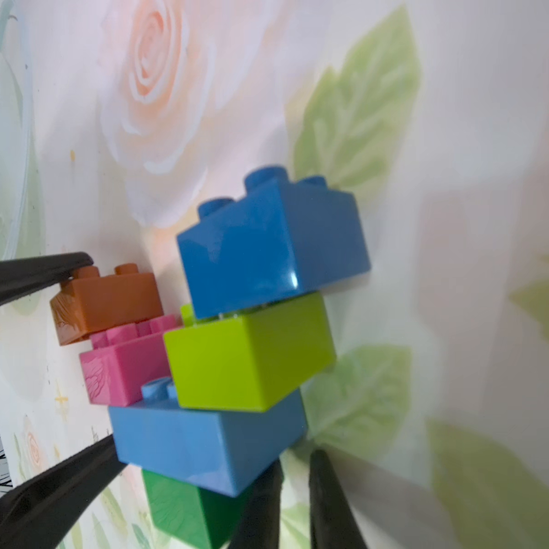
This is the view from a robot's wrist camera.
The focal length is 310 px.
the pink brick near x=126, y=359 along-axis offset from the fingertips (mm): 26
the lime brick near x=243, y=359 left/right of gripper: left
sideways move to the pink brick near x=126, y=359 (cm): left by 6.2
